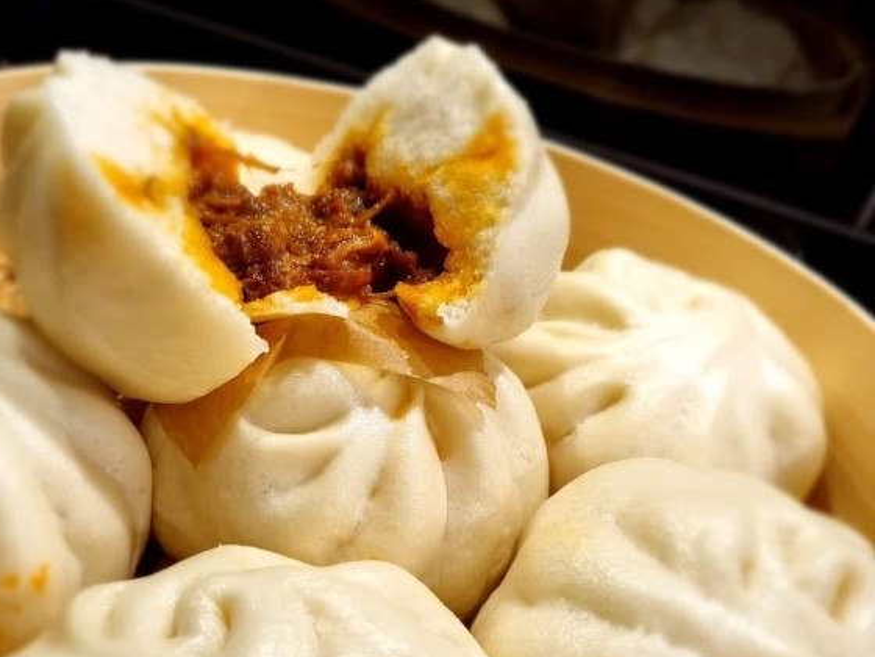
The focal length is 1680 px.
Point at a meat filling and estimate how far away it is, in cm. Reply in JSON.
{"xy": [313, 233], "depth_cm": 31.3}
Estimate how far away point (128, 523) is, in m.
0.30
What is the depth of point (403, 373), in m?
0.30
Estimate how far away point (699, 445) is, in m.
0.34
